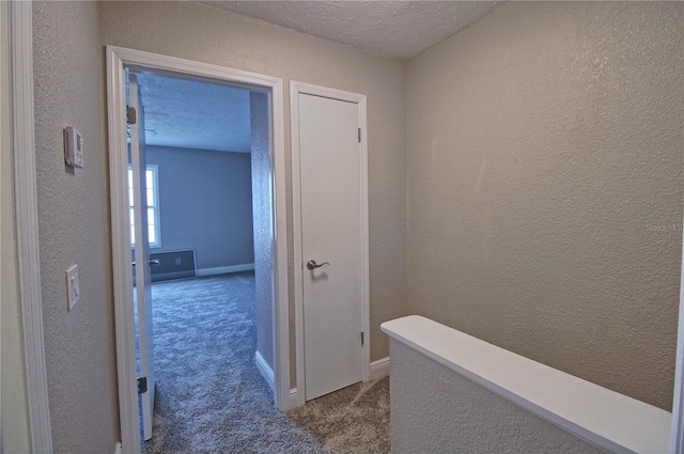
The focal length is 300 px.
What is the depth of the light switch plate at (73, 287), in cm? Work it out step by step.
Endpoints: (71, 265), (74, 307)
Real size ≈ 12.2 cm
Size in the image = √((74 - 71)² + (307 - 265)²) = 42 px
Depth = focal length · real size / size in the image = 300 · 12.2 / 42 = 87.1 cm
